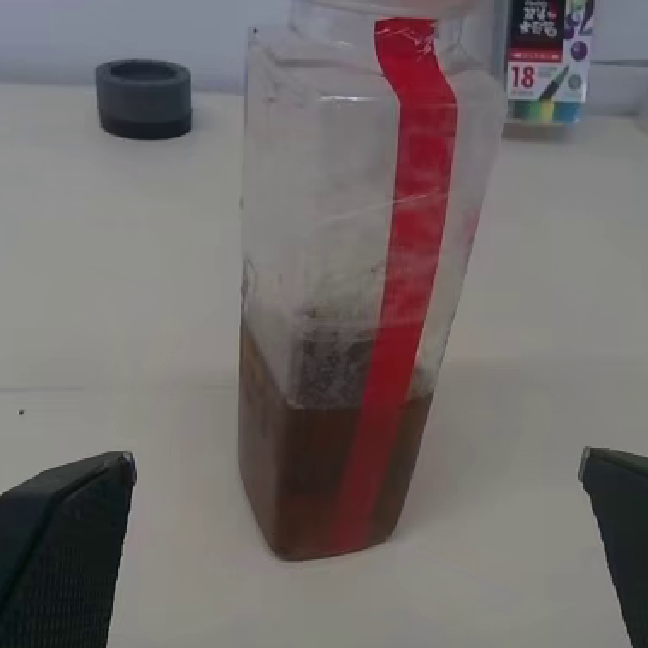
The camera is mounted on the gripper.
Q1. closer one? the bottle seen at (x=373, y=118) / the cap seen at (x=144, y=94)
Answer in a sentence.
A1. Of the cap seen at (x=144, y=94) and the bottle seen at (x=373, y=118), the one nearer the lens is the bottle.

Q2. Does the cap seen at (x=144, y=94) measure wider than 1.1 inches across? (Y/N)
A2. Y.

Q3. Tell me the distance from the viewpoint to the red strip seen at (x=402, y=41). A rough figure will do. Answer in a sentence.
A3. The red strip seen at (x=402, y=41) is at a depth of 12 centimeters.

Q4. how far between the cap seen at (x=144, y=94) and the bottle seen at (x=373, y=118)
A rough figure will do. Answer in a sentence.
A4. The estimated distance from the bottle seen at (x=373, y=118) to the cap seen at (x=144, y=94) is 36 centimeters.

